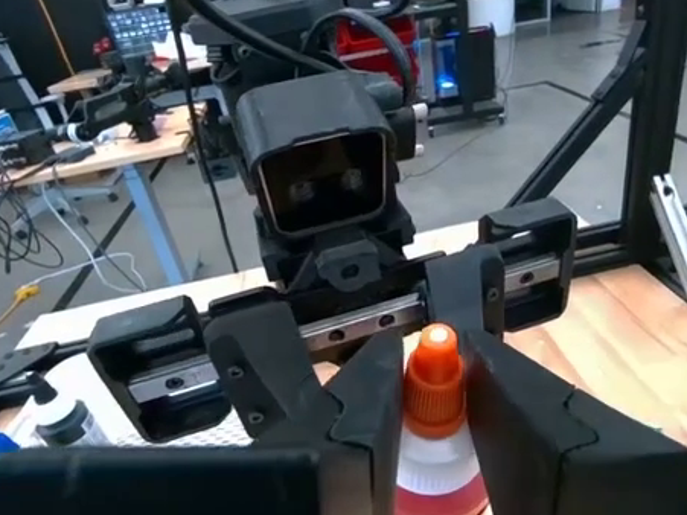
Is point (463, 232) out past 35 inches from the camera?
No.
Is point (128, 317) out past 3 inches from the camera?
Yes.
Is point (203, 401) out past 20 inches from the camera?
No.
Is point (215, 293) out past 61 inches from the camera?
No.
Is point (230, 99) out past 20 inches from the camera?
No.
